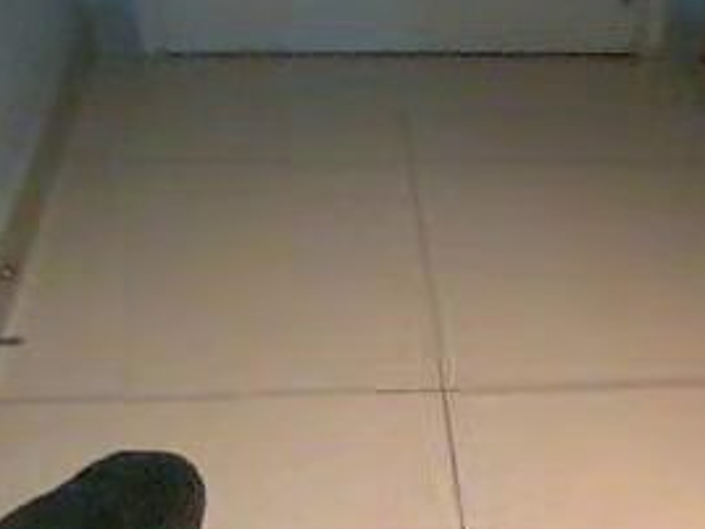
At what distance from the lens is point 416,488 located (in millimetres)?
1085

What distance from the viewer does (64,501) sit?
0.08 metres

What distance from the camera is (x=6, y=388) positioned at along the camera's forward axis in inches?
47.84

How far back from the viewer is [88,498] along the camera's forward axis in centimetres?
8.7

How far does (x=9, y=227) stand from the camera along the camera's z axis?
134.8cm

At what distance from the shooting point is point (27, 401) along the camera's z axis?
1196 mm

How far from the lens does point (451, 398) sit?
118.8cm
